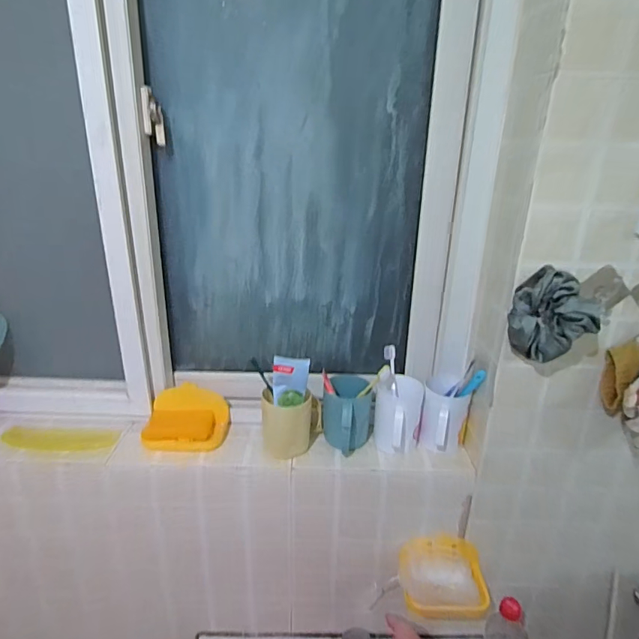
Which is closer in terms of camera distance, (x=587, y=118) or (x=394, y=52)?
(x=587, y=118)

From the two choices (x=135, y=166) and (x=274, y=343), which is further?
(x=274, y=343)

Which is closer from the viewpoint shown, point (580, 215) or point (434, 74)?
point (580, 215)

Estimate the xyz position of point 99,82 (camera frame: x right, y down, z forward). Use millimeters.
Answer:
(-304, -327, 602)

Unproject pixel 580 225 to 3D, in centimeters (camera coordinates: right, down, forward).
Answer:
(33.1, -11.9, 55.2)

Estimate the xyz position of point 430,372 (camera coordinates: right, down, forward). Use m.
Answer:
(0.207, 0.098, 0.807)

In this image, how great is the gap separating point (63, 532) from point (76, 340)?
346 millimetres

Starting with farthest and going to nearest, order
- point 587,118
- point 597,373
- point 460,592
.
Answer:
point 460,592 → point 597,373 → point 587,118

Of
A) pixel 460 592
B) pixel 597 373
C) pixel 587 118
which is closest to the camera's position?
pixel 587 118

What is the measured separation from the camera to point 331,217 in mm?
736

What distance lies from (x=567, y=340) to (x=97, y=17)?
74.0cm

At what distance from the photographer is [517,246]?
57.6 cm

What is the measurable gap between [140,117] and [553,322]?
645mm

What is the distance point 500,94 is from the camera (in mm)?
606

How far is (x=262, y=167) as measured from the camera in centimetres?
70.6

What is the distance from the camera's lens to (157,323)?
2.469 ft

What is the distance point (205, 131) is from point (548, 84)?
0.48m

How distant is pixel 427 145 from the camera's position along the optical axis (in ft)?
2.27

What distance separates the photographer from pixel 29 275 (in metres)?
0.77

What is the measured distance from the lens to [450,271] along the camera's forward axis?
0.73 meters

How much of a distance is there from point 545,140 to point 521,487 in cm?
52.7

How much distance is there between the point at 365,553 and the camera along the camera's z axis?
0.75 meters

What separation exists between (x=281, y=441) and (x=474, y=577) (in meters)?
0.39
